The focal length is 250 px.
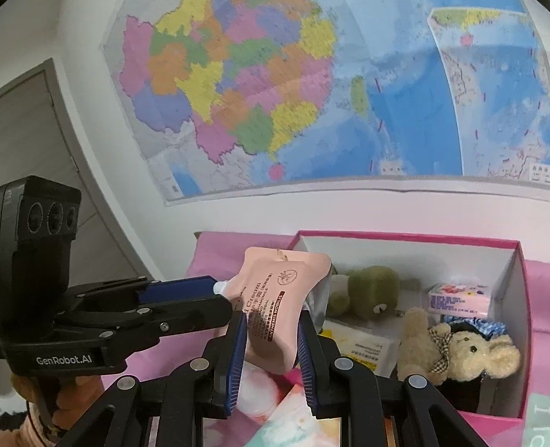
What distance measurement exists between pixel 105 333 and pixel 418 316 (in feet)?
0.73

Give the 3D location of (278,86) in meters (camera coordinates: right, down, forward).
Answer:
(0.005, -0.187, 0.299)

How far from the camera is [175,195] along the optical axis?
0.67 metres

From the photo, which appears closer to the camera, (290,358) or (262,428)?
(290,358)

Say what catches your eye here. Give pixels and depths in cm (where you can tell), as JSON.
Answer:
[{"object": "open pink cardboard box", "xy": [517, 293]}, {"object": "soft pink hand-cream pouch", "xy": [278, 313], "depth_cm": 11.2}]

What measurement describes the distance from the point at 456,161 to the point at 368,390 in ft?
0.85

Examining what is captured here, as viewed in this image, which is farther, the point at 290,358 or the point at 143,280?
the point at 143,280

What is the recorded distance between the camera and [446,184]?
0.23m

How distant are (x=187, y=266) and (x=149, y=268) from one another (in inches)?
22.61

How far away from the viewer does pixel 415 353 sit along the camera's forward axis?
0.505 feet

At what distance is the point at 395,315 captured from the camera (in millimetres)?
260

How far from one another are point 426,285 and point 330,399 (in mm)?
261

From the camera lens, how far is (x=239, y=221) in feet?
1.75

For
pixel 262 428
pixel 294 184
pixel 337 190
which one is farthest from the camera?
pixel 294 184

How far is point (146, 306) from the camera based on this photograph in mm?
112

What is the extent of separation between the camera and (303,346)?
8.8 centimetres

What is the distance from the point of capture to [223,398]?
6.0 cm

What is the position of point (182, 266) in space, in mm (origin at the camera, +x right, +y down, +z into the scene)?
(-395, 177, 991)
